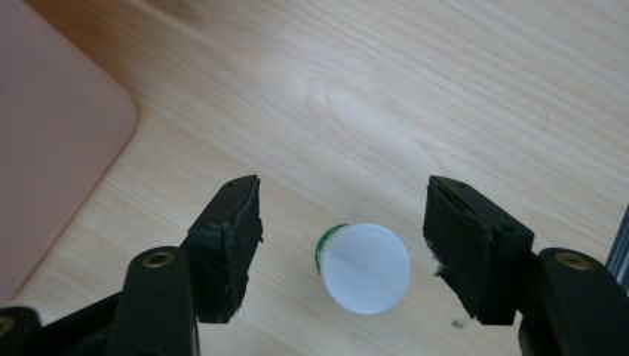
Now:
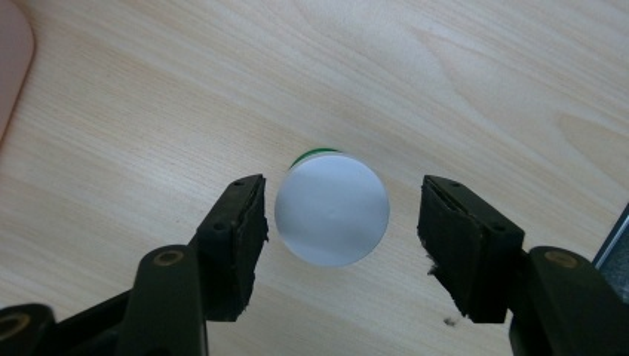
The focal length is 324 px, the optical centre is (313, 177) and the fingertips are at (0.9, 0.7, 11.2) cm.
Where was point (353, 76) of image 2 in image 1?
[375, 170]
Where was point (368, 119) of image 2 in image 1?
[384, 203]
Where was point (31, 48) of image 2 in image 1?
[132, 129]
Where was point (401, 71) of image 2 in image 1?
[410, 170]
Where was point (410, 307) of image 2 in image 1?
out of view
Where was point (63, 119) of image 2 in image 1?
[140, 183]
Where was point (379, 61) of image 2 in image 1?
[393, 161]
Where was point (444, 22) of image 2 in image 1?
[441, 138]
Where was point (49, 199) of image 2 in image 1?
[110, 249]
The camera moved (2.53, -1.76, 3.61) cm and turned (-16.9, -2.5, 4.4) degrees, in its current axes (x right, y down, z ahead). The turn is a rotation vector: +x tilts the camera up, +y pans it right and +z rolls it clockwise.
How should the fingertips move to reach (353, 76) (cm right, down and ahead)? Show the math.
In image 1: (375, 170)
Lens distortion: small
Without the rotation = (375, 170) rotated by (16.9, 2.5, -4.4) degrees = (389, 65)
Disparity in x = 389 − 353 = 36 px
Pixels from centre = 389 − 313 = 76 px
Depth = (focal length × move right − pixels from centre × move ahead) ÷ disparity = (324 × 2.53 − 76 × 3.61) ÷ 36 = (819.72 − 274.36) ÷ 36 = 545.36 ÷ 36 = 15.1 cm
Right of the camera = (x − centre x) × depth ÷ focal length = (353 − 313) × 15.1 ÷ 324 = 1.9 cm
Down from the camera = (y − centre y) × depth ÷ focal length = (76 − 177) × 15.1 ÷ 324 = -4.7 cm
From the fingertips = (right, down, depth) − fingertips = (1.9, -4.7, 15.1) − (0.9, 0.7, 11.2) = (1.0, -5.4, 3.9) cm
Is that point where the fingertips would close? no
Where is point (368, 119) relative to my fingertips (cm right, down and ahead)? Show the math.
In image 1: (384, 203)
Lens distortion: small
Without the rotation = (384, 203) rotated by (16.9, 2.5, -4.4) degrees = (399, 100)
Disparity in x = 399 − 368 = 31 px
Pixels from centre = 399 − 313 = 86 px
Depth = (focal length × move right − pixels from centre × move ahead) ÷ disparity = (324 × 2.53 − 86 × 3.61) ÷ 31 = (819.72 − 310.46) ÷ 31 = 509.26 ÷ 31 = 16.4 cm
Right of the camera = (x − centre x) × depth ÷ focal length = (368 − 313) × 16.4 ÷ 324 = 2.8 cm
Down from the camera = (y − centre y) × depth ÷ focal length = (119 − 177) × 16.4 ÷ 324 = -2.9 cm
From the fingertips = (right, down, depth) − fingertips = (2.8, -2.9, 16.4) − (0.9, 0.7, 11.2) = (1.9, -3.6, 5.2) cm
Is that point where the fingertips would close? no
